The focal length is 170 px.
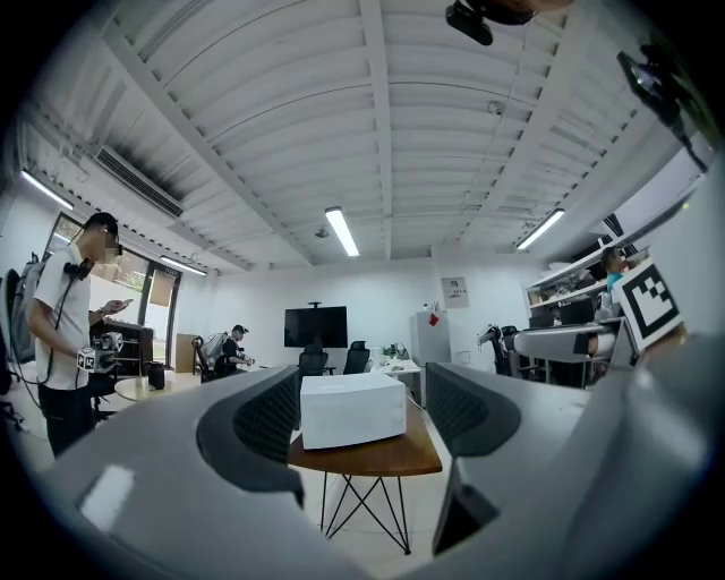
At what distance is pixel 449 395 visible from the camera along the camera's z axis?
64 millimetres

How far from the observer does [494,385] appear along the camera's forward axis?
48 mm

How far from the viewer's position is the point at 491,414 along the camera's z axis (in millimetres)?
41

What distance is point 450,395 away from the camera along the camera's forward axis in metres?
0.064

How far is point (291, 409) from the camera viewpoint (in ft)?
0.225

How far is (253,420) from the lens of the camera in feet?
0.152

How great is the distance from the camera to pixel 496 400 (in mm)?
42

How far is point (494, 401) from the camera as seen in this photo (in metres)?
0.042

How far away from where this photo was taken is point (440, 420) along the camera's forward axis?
0.223 ft

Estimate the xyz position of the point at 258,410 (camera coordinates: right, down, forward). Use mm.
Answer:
(-39, 48, 50)
